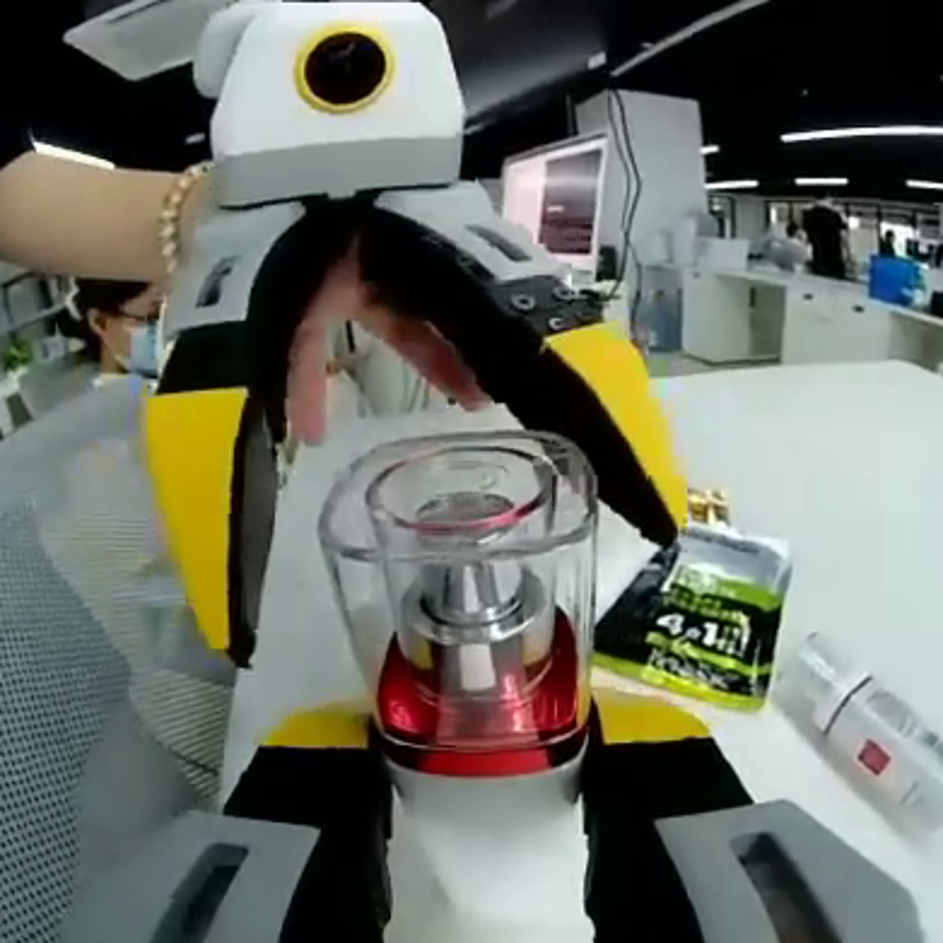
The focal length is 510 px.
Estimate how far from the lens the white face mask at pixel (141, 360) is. 24.6 in
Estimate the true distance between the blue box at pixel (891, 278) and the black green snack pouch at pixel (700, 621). 108.5 in
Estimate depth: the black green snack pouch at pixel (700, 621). 10.4 in
